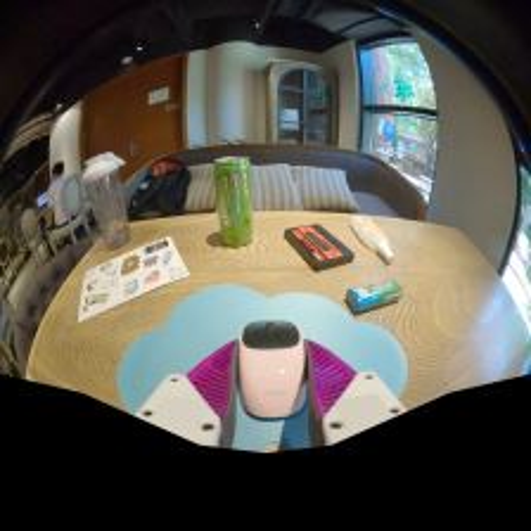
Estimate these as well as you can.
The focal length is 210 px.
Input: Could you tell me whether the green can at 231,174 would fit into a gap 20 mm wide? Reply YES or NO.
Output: NO
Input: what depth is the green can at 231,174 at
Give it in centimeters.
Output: 27.8 cm
